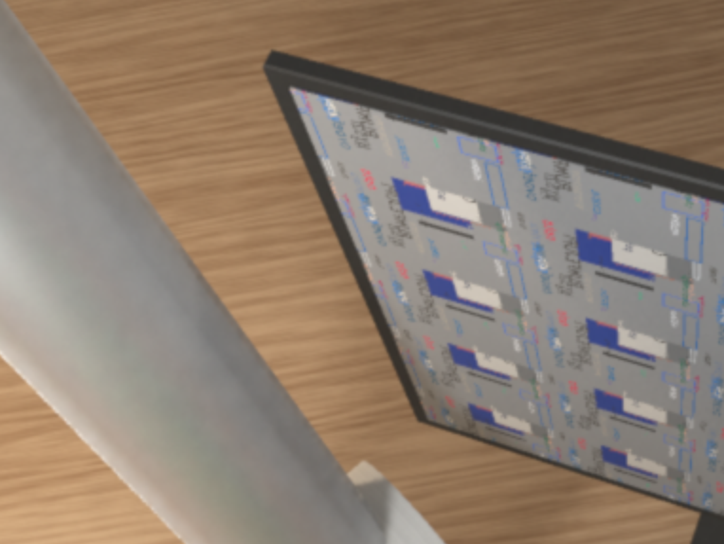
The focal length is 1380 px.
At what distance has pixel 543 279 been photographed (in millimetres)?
556

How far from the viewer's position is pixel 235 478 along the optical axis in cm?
53.2

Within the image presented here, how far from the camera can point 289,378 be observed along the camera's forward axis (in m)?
0.91

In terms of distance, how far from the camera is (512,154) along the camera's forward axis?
479 mm

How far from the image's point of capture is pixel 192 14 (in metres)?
1.07

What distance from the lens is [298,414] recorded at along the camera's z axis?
1.870 ft

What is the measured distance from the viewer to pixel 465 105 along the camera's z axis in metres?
0.48

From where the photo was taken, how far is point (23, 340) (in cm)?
46.0
